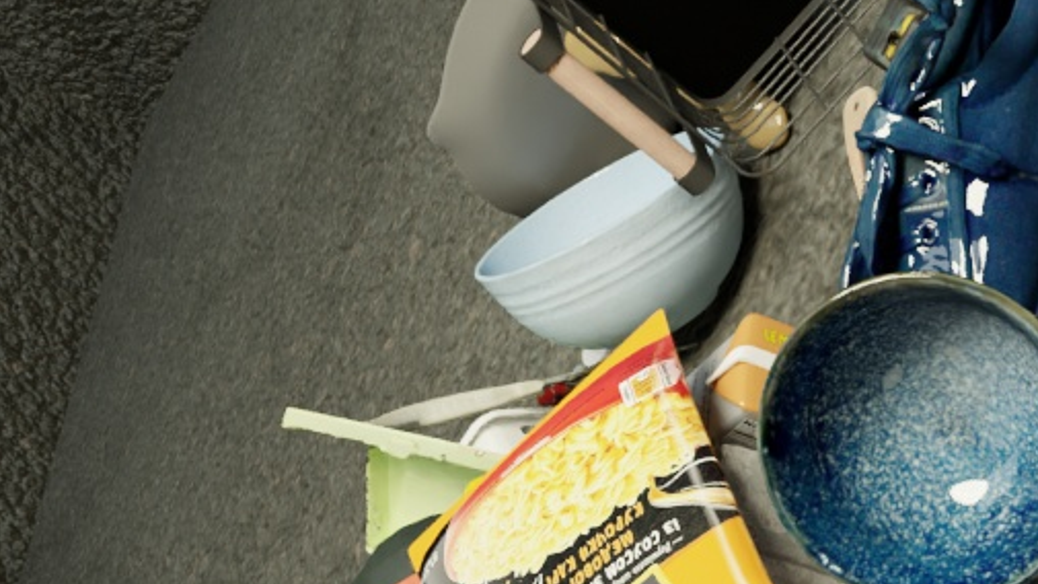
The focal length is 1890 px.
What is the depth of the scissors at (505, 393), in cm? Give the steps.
Opposite edges: (377, 425), (609, 354)
Physical size across the view ~ 13.5 cm
Size in pixels = sqrt((609 - 377)**2 + (425 - 354)**2) = 243 px
Depth = focal length * physical size / size in pixels = 1890 * 13.5 / 243 = 105.0 cm
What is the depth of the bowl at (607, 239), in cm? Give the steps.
Opposite edges: (504, 310), (738, 174)
Physical size across the view ~ 14.4 cm
Size in pixels = sqrt((738 - 504)**2 + (310 - 174)**2) = 271 px
Depth = focal length * physical size / size in pixels = 1890 * 14.4 / 271 = 100.4 cm
